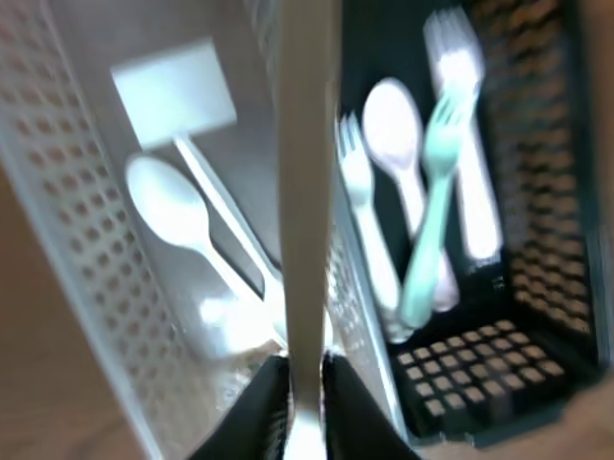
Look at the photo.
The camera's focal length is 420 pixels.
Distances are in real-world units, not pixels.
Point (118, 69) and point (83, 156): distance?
58 millimeters.
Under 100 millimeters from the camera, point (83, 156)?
No.
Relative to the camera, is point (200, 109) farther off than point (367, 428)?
Yes.
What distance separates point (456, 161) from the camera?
264 millimeters.
